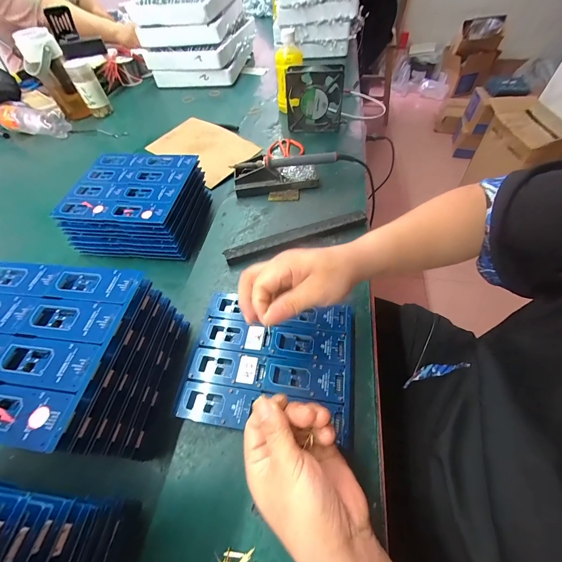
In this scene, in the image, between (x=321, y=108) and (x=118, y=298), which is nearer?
(x=118, y=298)

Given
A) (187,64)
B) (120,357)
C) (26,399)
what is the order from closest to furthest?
(26,399), (120,357), (187,64)

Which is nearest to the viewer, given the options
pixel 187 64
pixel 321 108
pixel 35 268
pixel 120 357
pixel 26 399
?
pixel 26 399

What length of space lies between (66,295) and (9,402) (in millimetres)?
100

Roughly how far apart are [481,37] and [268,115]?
2.080m

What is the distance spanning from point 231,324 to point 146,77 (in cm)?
105.1

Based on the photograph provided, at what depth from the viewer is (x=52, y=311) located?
265 millimetres

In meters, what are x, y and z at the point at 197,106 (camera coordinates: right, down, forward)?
(-0.255, -0.532, 0.824)

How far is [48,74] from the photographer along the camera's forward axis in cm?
69.5

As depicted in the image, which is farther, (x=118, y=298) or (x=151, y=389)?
(x=151, y=389)

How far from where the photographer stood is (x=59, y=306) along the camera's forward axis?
267mm

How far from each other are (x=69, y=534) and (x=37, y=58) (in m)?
0.974

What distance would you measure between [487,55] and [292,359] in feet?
9.172

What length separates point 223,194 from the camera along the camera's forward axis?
1.764ft

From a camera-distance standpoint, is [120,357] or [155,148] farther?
[155,148]

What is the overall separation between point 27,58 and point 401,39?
2.396 metres

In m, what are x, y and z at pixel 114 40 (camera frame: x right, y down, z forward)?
(-0.580, -0.838, 0.944)

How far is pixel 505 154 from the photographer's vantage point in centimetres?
120.0

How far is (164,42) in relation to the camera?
2.678ft

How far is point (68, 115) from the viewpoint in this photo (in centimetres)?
77.1

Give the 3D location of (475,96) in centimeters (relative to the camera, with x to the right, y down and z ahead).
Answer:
(105.0, -99.4, 145.8)

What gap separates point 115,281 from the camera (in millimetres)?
279

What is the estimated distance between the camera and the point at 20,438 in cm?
20.0
